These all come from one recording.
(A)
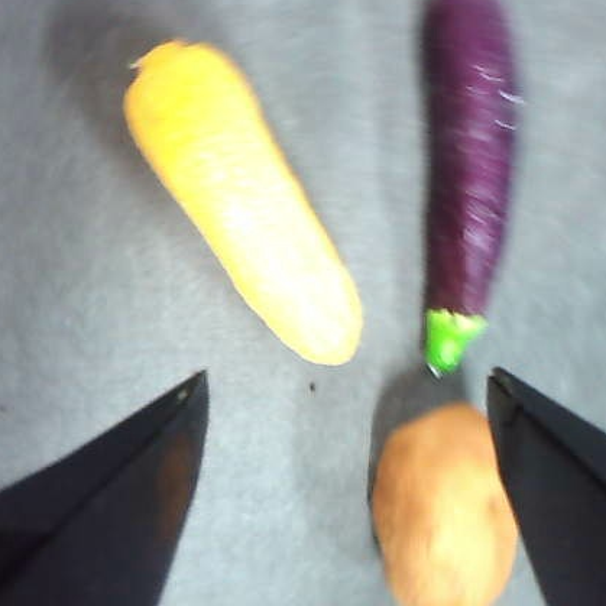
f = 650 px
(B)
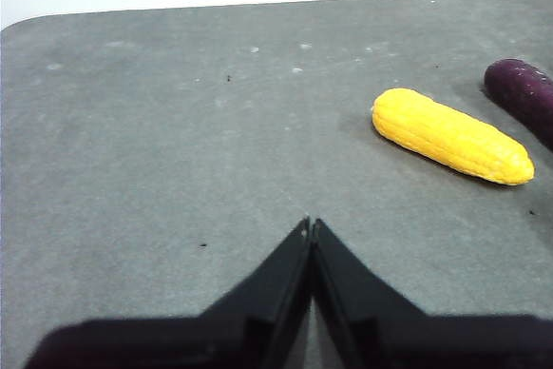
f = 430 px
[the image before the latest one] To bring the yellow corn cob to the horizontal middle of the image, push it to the right.
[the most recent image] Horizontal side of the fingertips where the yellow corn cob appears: right
